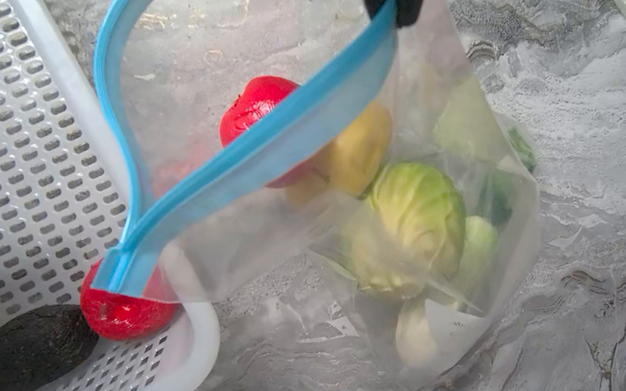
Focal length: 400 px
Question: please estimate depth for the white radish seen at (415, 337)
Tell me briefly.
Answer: Roughly 30.6 cm from the viewpoint.

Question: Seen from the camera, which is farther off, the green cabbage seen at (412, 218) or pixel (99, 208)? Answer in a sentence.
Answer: Pixel (99, 208) lies farther out.

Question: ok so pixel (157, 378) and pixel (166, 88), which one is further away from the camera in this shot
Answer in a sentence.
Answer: Pixel (166, 88) is deeper.

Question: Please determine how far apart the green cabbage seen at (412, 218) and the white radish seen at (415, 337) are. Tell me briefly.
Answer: approx 10.4 cm

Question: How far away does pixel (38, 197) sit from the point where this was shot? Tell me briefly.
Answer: 33.7 cm, roughly.

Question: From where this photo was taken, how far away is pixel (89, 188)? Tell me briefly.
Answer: Roughly 33.8 cm from the viewpoint.

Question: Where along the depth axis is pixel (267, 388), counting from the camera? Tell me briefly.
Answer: Roughly 35.1 cm from the viewpoint.

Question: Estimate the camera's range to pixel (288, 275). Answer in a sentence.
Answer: It's 35.0 cm away.

